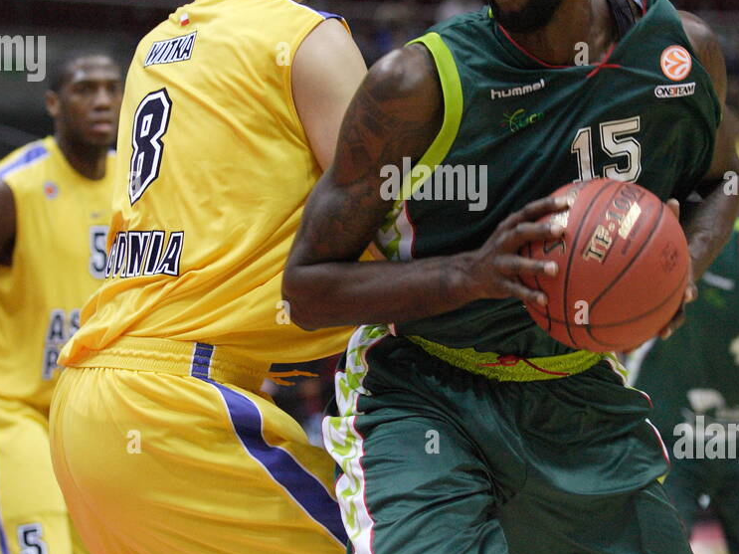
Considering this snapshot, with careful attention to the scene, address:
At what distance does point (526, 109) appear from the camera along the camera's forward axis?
118 inches

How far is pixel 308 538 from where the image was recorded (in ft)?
10.3

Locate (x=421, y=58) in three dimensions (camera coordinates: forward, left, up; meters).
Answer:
(2.92, -0.10, 0.44)

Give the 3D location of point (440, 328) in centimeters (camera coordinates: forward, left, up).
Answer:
(308, -15, -11)

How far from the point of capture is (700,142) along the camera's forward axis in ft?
10.6

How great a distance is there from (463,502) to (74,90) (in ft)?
8.83

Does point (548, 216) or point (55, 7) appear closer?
point (548, 216)

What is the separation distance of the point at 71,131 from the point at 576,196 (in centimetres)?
278

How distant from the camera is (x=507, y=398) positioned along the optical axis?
3129mm

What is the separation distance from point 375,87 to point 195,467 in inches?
35.3

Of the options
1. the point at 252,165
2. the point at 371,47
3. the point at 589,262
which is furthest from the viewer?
the point at 371,47

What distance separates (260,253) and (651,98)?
92cm

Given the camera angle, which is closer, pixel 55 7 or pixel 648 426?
pixel 648 426

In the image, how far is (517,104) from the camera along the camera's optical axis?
299cm

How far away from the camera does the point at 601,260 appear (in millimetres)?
2720

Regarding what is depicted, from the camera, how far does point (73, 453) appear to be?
3.17 metres

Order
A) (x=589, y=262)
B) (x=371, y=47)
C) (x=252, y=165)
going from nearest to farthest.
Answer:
1. (x=589, y=262)
2. (x=252, y=165)
3. (x=371, y=47)

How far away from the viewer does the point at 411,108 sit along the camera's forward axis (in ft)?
9.43

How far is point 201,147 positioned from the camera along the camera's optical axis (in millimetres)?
3223

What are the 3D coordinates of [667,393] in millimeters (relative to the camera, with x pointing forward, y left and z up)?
(5581, -1160, -453)

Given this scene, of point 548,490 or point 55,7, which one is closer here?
point 548,490

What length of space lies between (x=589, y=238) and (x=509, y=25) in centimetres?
54

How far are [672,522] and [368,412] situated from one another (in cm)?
72
